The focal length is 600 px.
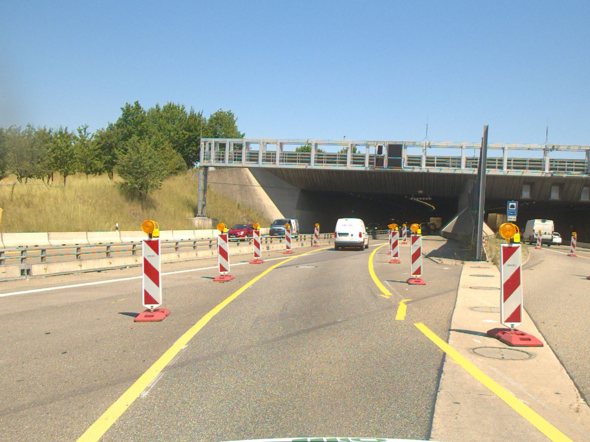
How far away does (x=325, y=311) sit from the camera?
10.4 meters

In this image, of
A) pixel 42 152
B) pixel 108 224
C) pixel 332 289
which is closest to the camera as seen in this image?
pixel 332 289

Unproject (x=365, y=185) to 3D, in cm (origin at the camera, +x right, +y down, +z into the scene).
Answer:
(941, -456, 7958)

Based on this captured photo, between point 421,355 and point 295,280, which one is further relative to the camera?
point 295,280

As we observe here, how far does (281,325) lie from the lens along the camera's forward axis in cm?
900

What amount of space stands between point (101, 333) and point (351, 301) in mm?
5275

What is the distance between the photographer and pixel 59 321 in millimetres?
9395

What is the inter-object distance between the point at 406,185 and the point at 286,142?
79.8ft

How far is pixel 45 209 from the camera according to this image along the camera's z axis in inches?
1715

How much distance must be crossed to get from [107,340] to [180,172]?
66650 millimetres

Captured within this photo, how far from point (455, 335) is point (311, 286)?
21.9 feet

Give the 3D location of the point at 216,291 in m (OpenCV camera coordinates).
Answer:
(-1.79, 1.53, 13.72)

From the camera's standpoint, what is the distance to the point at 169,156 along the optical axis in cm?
7070

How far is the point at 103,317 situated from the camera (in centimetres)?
971

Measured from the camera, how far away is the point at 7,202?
4007cm

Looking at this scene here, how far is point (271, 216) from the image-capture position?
78.9 meters

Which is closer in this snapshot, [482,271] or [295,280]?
[295,280]

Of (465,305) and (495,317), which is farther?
(465,305)

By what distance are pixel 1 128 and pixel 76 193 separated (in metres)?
8.89

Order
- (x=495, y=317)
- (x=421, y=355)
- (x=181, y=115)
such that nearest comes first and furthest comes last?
(x=421, y=355)
(x=495, y=317)
(x=181, y=115)

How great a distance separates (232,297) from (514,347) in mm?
6244

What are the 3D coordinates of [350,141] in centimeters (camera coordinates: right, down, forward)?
(542, -742, 5793)

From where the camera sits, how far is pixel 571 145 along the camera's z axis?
52757mm
